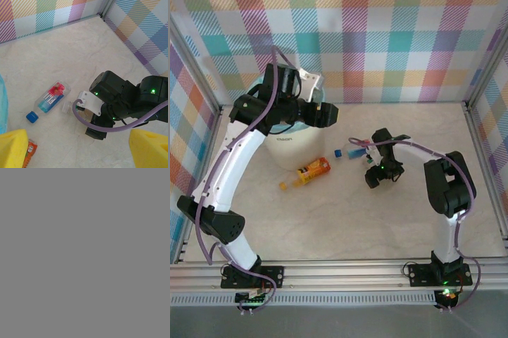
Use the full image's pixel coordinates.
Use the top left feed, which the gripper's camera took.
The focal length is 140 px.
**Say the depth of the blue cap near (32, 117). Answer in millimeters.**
386mm

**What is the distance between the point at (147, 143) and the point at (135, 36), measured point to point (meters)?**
0.769m

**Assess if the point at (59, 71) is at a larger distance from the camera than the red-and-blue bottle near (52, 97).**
yep

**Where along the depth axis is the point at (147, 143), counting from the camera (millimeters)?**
72mm

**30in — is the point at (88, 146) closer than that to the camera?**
yep

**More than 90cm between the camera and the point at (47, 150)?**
nope

